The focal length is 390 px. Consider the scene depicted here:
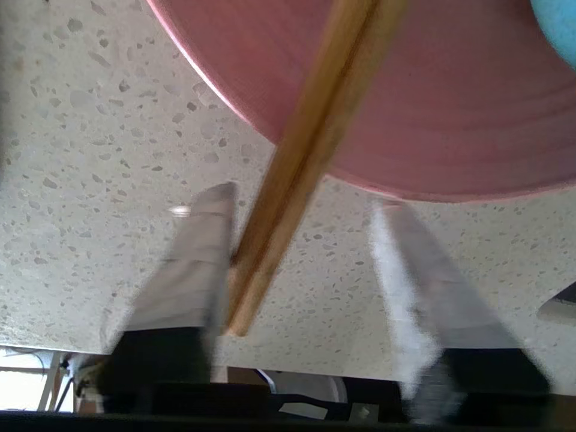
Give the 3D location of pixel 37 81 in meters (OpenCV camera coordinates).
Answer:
(-0.072, -0.039, 0.109)

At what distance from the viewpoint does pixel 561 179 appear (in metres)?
0.13

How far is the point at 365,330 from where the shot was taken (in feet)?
0.79

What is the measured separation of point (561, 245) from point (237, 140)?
0.18 metres

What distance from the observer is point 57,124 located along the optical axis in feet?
0.39

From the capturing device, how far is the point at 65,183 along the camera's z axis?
0.13 metres

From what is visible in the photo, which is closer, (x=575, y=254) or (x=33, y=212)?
(x=33, y=212)

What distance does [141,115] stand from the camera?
4.83 inches

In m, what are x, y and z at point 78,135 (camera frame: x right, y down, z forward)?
(-0.067, -0.026, 0.123)

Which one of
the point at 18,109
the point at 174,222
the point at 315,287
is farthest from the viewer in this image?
the point at 315,287

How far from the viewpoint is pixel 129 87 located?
0.381 ft

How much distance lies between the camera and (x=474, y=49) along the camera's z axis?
0.389 ft

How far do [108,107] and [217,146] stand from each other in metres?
0.04

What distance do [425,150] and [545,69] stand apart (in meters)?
0.04

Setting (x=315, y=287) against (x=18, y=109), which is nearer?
(x=18, y=109)

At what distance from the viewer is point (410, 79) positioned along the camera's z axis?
11.8 cm

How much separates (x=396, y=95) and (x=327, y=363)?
7.79 inches
